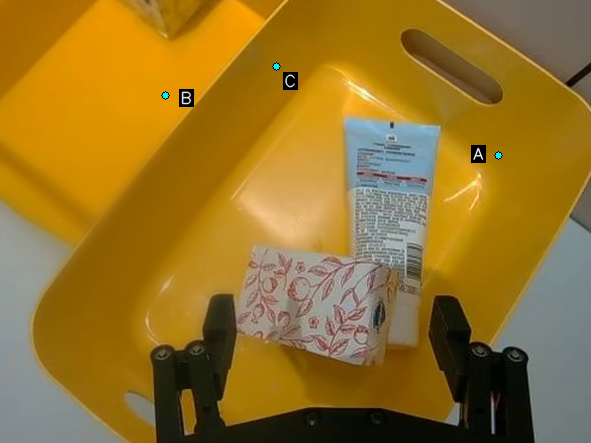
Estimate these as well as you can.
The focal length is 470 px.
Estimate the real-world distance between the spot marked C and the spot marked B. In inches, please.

4.5 inches.

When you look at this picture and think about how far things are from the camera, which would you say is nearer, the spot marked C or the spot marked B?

The spot marked C.

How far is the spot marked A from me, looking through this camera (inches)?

14.0 inches.

